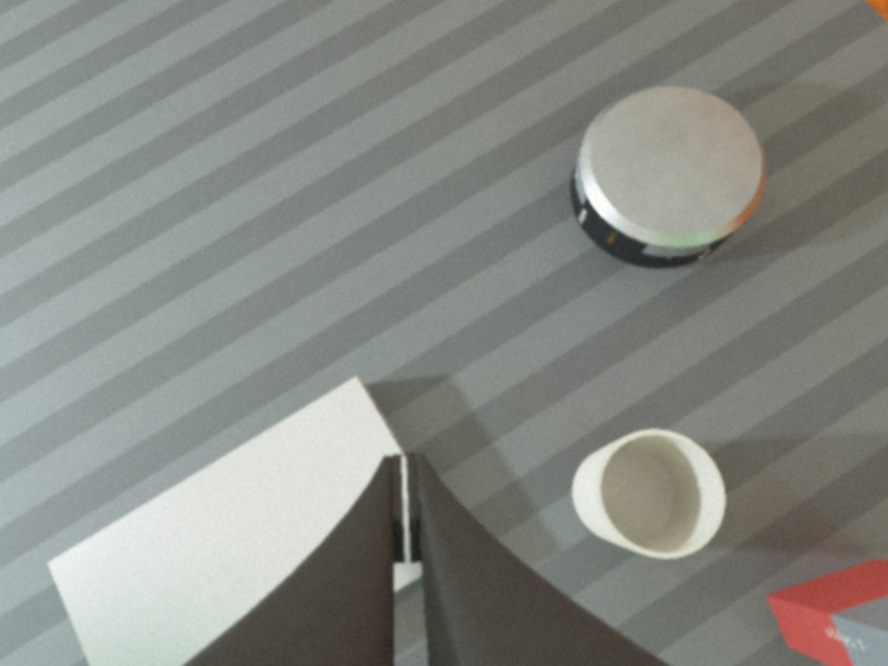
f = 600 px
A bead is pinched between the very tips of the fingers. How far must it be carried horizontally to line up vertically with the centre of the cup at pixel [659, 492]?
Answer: 9 centimeters.
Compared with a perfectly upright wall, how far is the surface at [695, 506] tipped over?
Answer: 2°.
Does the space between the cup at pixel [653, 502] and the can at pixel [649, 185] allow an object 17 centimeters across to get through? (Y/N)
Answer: N.
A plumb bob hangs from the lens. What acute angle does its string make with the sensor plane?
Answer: 74°.
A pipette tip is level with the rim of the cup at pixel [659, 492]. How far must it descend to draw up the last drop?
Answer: 5 centimeters.
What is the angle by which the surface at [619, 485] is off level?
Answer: 0°.
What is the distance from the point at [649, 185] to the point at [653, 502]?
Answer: 14 centimeters.
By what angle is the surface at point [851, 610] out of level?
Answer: 90°.
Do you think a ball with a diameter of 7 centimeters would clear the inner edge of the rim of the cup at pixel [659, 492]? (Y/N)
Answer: N.
